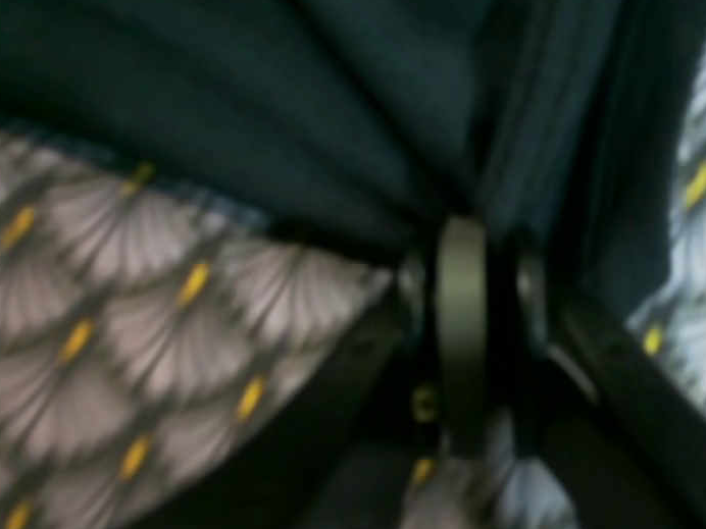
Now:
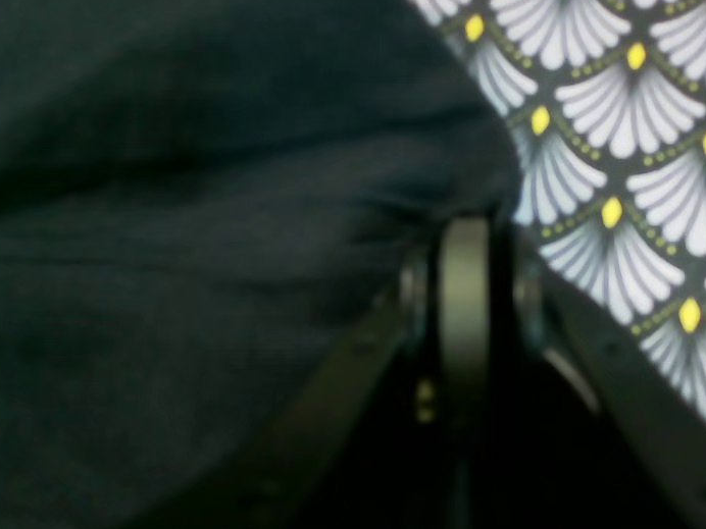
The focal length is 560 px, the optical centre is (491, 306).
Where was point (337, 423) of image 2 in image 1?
on the gripper
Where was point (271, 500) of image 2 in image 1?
on the gripper
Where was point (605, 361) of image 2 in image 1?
on the gripper
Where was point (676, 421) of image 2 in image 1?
on the gripper
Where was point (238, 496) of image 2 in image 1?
on the gripper
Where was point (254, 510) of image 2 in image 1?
on the gripper
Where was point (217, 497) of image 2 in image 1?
on the gripper
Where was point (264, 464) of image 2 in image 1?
on the gripper
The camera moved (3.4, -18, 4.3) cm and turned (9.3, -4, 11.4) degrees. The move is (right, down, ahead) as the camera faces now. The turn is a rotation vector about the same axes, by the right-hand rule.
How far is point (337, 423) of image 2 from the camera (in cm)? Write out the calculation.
Same point in image 1: it moves with the camera, so can't triangulate
Depth by eye ≈ 7.0 cm
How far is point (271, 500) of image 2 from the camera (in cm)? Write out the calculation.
Same point in image 1: it moves with the camera, so can't triangulate
Depth by eye ≈ 5.7 cm
